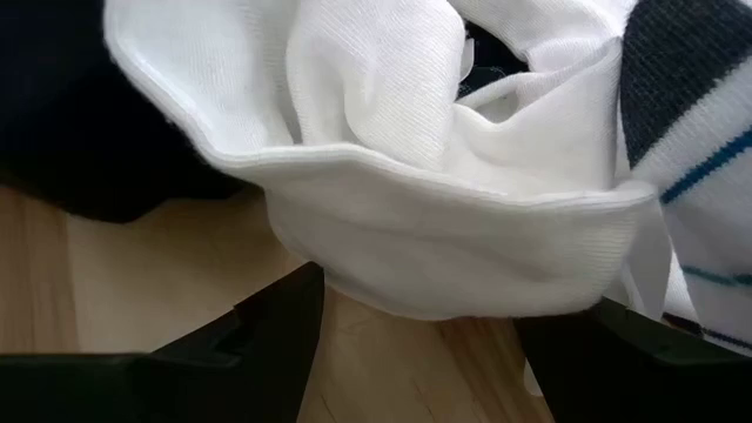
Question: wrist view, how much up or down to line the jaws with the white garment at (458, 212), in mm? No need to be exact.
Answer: In the wrist view, the vertical jog that puts the tool tip in line with the white garment at (458, 212) is 35mm up.

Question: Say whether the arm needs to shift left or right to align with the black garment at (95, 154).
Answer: The black garment at (95, 154) lies to the gripper's left.

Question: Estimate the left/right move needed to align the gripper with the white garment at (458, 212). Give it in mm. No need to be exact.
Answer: The lateral shift required before the jaws line up with the white garment at (458, 212) is 3mm to the right.

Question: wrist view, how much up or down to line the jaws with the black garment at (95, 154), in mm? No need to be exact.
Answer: On the wrist cam picture, the black garment at (95, 154) is away from where the fingers aim, vertically, by 39mm up.

